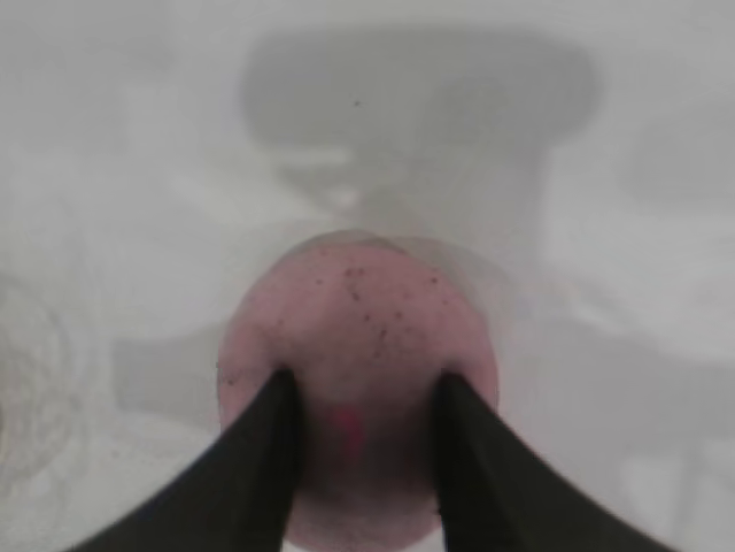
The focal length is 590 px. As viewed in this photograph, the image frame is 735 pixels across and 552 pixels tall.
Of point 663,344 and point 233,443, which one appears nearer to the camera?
point 233,443

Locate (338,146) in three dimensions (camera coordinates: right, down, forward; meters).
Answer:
(-0.009, -0.033, 0.168)

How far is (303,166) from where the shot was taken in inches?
6.68

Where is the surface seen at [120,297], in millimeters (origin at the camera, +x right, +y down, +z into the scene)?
(-78, 11, 185)

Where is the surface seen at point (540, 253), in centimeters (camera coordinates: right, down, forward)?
(4.9, -0.3, 17.1)

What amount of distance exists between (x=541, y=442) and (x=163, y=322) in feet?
0.399

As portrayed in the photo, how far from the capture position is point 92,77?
171 mm

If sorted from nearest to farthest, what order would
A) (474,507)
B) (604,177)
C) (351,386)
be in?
1. (474,507)
2. (351,386)
3. (604,177)

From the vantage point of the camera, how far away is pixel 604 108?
0.160 m

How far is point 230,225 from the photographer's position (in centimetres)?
17.6

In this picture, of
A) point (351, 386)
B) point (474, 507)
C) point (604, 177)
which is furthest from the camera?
point (604, 177)

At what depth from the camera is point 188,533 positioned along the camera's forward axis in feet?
0.224

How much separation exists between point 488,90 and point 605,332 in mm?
78

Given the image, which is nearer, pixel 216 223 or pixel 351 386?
pixel 351 386

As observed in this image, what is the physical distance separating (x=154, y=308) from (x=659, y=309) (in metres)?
0.151

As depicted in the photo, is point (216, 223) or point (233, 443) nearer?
point (233, 443)

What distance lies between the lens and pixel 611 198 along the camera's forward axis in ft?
0.538

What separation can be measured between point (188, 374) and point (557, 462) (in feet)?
0.381

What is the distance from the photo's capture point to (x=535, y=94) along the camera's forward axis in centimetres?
16.1

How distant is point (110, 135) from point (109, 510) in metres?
0.120

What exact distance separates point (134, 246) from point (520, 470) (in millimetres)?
140

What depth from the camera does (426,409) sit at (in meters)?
0.123

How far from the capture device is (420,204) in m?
0.170
